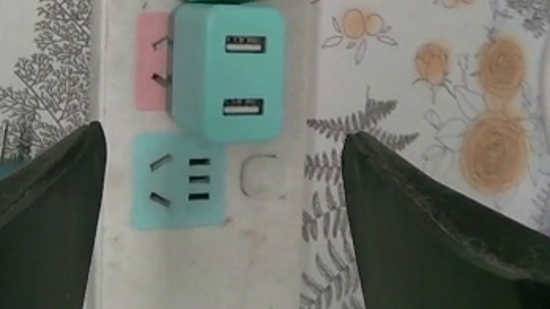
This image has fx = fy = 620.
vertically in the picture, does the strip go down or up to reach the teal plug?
up
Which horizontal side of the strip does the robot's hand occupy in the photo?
right
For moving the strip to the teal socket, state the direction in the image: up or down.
up
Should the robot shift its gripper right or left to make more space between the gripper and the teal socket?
right
